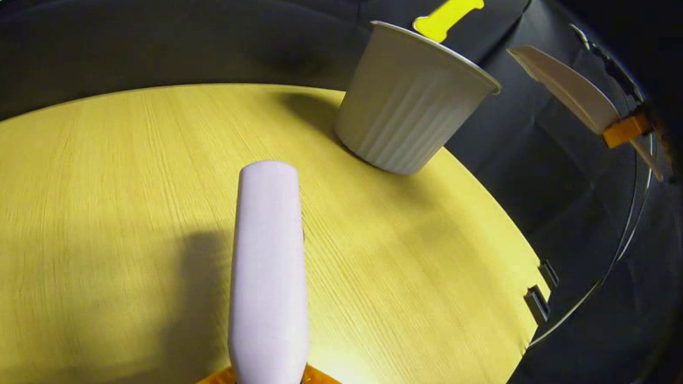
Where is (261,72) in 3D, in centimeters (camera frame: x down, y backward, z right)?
(-24.6, -43.6, -12.3)

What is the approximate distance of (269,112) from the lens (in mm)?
397

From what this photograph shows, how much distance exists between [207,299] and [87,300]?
0.313 feet

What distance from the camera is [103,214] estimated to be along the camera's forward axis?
0.170 metres

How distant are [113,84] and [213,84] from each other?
0.554ft

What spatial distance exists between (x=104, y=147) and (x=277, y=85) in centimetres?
34.5

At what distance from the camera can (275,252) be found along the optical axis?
0.113m

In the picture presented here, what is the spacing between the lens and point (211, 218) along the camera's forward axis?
0.221 meters

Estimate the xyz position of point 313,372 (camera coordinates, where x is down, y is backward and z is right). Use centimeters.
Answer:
(9.8, -10.8, -0.8)

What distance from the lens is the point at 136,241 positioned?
17.1 centimetres

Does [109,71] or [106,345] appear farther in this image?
[109,71]

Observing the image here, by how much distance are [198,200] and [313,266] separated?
0.127 m

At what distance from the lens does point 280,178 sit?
0.143 metres

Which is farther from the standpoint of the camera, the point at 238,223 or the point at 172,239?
the point at 172,239

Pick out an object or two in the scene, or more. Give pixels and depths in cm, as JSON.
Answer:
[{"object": "broom", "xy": [267, 272], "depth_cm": 10.6}]

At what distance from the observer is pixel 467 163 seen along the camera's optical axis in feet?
3.087

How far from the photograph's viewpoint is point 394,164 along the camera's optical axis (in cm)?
39.6

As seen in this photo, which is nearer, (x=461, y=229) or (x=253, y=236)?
(x=253, y=236)
